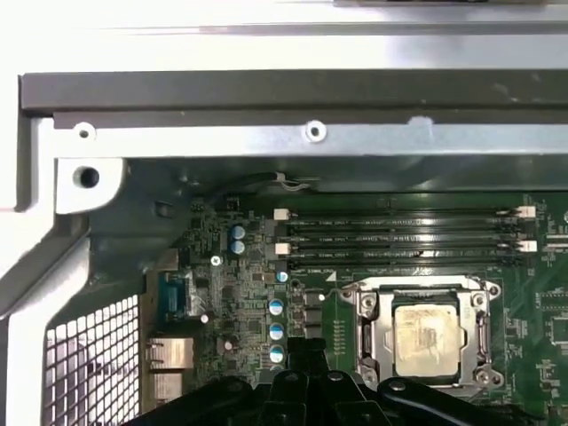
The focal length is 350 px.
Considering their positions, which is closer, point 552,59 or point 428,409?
point 428,409

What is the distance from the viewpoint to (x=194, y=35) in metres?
0.26

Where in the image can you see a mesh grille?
[90,356]

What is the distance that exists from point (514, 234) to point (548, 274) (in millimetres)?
40

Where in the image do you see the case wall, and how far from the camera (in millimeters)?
[267, 133], 76 millimeters

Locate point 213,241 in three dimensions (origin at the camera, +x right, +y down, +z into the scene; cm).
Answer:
(-4.3, 1.6, 22.3)

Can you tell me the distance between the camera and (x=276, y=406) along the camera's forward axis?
92 millimetres

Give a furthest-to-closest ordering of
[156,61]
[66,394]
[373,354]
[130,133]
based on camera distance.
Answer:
[156,61], [373,354], [66,394], [130,133]

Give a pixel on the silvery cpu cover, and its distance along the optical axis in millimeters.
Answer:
(417, 286), 220 millimeters

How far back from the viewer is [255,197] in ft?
0.73

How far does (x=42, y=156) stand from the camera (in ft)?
0.25

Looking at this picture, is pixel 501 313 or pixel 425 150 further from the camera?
pixel 501 313

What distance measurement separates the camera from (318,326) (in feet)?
0.71

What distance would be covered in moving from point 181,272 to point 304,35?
0.622ft

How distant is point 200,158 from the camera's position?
79mm

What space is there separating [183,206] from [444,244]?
0.527 feet

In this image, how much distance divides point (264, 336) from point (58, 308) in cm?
14.8

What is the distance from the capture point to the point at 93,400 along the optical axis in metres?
0.14

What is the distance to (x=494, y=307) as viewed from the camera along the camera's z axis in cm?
22.2

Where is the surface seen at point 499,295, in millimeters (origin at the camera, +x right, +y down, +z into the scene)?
(139, 50, 223)
